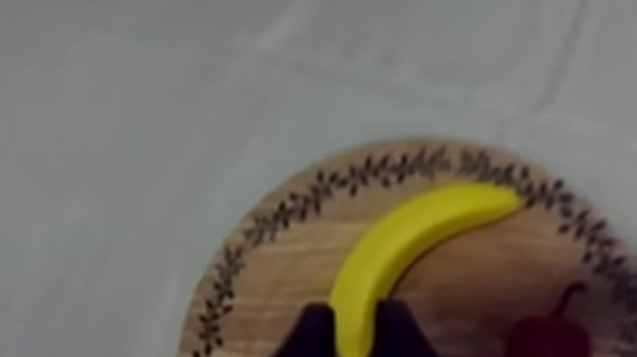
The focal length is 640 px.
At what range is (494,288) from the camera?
14.47 inches

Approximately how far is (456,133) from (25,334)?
387 mm

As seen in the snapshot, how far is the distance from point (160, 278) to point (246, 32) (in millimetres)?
213

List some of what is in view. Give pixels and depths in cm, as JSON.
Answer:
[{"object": "board", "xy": [474, 298], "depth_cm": 37.1}, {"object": "banana", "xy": [408, 240], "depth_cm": 36.8}]

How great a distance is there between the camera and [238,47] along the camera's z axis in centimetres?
52.5

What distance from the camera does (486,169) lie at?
15.39 inches

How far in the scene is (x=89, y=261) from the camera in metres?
0.497

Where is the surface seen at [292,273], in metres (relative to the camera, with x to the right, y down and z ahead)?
(-0.017, 0.062, 0.418)

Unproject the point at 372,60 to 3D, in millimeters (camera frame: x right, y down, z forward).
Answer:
(39, -87, 468)

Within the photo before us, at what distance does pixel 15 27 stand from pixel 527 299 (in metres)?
0.626

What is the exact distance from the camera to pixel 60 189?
0.542m

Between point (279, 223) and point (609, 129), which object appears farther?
point (279, 223)

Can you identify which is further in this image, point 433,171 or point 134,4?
point 134,4

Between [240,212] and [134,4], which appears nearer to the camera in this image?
[240,212]

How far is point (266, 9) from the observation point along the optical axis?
1.736 ft

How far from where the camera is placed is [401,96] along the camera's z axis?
0.447 m

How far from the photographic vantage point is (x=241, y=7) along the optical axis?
542 mm

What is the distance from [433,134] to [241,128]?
0.491 feet
